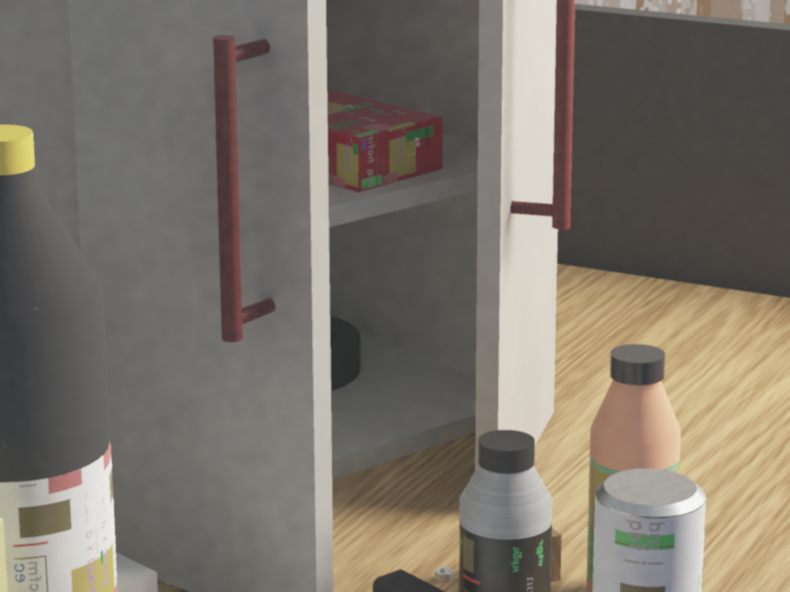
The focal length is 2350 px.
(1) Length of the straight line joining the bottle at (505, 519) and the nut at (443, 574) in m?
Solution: 0.12 metres
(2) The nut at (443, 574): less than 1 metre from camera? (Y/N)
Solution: N
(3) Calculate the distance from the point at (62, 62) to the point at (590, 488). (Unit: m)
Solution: 0.37 metres
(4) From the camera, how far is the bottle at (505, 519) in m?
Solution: 1.23 metres
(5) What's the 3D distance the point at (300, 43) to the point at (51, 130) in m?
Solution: 0.21 metres
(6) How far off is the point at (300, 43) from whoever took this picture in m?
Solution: 1.17 metres
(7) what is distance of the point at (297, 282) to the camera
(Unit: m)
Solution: 1.21 metres
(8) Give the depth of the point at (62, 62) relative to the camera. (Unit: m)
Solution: 1.30 metres
